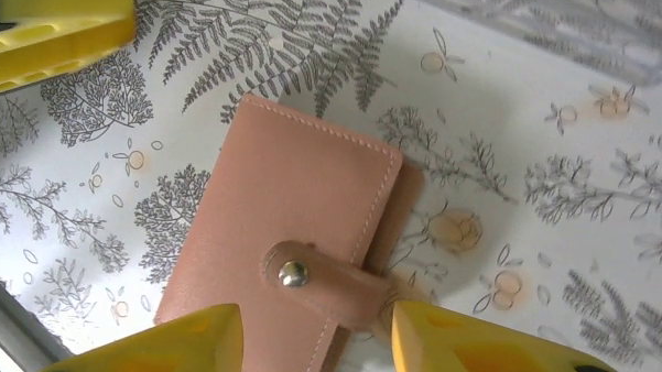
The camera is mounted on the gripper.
The side-to-side move that centers the gripper on the tan leather card holder seen at [277, 216] is 0.014 m left.
To be level with the tan leather card holder seen at [277, 216], the gripper must still advance 0.070 m.
